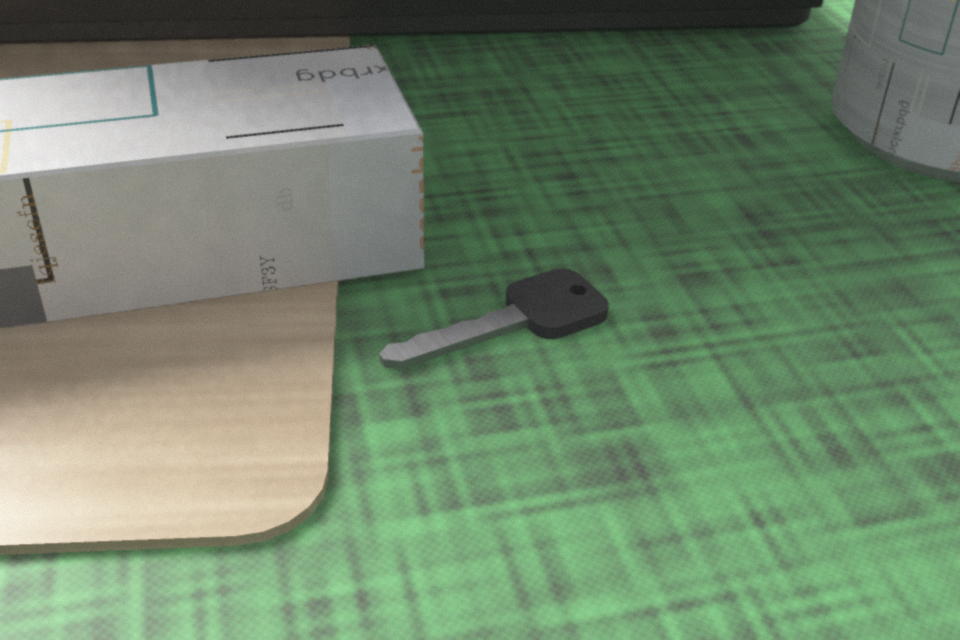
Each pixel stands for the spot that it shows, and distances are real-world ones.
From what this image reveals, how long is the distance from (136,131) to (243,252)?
0.108ft

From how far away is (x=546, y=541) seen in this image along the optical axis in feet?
0.623

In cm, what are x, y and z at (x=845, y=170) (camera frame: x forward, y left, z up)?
(29.9, -10.0, 4.1)

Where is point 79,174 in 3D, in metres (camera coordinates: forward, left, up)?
(0.214, 0.078, 0.028)

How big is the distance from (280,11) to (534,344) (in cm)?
16.9

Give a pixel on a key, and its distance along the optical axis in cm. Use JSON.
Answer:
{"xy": [527, 305], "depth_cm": 24.0}

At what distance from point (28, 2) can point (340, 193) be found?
6.45 inches

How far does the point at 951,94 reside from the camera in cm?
27.7

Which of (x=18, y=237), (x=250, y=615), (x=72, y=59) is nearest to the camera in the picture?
(x=250, y=615)

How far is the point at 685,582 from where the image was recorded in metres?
0.183

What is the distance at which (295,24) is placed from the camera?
35.1 centimetres

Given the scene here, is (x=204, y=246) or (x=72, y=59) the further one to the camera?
(x=72, y=59)

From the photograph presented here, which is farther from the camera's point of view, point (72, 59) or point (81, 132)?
point (72, 59)

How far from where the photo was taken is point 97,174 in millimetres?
215

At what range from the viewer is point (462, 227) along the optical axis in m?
0.271

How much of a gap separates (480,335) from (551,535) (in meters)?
0.055

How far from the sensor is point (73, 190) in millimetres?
215

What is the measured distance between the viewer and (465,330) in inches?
9.16
